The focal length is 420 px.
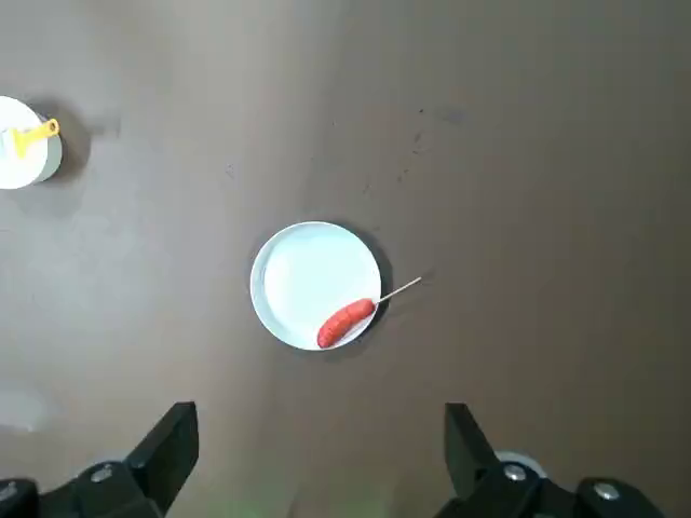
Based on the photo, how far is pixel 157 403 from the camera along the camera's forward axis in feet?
2.078

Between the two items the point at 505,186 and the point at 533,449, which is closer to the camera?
the point at 505,186

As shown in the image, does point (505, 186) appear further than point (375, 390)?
No

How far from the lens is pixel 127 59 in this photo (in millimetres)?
569

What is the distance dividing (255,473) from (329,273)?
336mm

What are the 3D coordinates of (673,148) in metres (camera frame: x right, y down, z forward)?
(0.435, -0.150, 0.553)

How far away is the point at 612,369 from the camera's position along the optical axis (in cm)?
59.4

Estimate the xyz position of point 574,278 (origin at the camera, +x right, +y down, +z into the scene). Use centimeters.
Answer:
(31.9, 2.5, 58.1)

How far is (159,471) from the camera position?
0.110 metres

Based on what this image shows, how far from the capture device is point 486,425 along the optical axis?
614 mm

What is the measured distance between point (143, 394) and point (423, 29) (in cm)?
66.1

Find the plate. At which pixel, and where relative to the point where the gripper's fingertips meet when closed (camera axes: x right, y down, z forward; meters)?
[307, 274], offset (-0.048, -0.035, 0.437)

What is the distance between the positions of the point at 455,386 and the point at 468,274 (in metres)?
0.167

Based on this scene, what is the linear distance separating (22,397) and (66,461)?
121mm

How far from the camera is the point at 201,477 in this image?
2.123ft

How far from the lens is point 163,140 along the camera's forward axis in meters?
0.582

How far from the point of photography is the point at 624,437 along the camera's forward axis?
1.983ft
